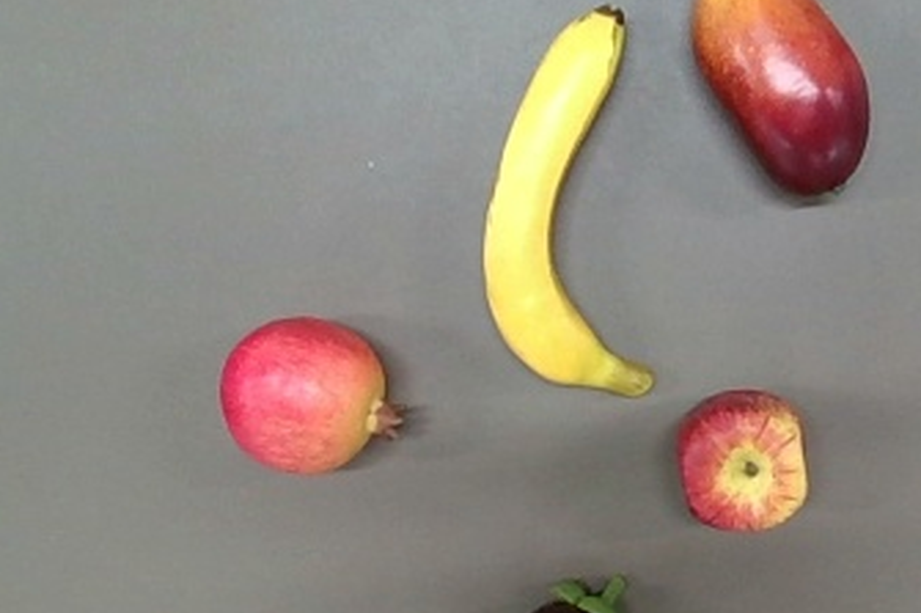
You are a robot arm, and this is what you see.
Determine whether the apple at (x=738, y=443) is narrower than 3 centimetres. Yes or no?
No

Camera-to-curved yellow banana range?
Approx. 53.0 centimetres

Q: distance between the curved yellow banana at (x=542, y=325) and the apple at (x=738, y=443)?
Approx. 11.3 centimetres

